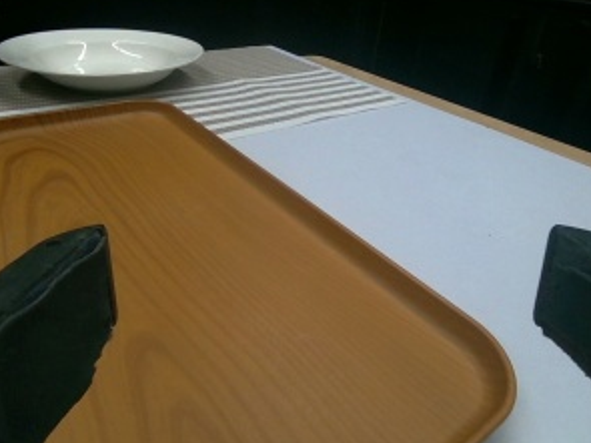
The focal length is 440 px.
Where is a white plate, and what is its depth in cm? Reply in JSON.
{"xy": [93, 59], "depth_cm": 52.0}
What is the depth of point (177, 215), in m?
0.269
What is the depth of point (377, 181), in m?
0.337
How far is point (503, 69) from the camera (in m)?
1.053
